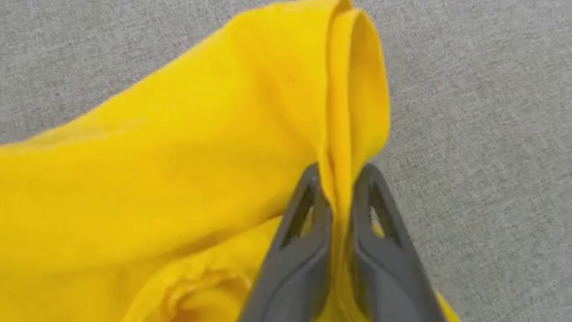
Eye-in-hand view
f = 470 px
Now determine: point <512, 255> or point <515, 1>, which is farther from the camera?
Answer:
point <515, 1>
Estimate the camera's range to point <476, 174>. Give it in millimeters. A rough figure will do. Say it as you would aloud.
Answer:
one hundred fifty-nine millimetres
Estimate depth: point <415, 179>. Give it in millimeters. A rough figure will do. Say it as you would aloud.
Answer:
one hundred fifty-eight millimetres
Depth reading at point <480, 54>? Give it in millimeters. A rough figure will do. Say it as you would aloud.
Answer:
one hundred seventy-one millimetres
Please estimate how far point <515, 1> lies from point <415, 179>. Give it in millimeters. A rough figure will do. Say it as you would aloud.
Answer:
ninety millimetres
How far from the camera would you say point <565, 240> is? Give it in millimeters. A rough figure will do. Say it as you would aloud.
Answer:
one hundred fifty-six millimetres
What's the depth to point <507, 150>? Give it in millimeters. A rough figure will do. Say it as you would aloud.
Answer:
one hundred sixty-one millimetres
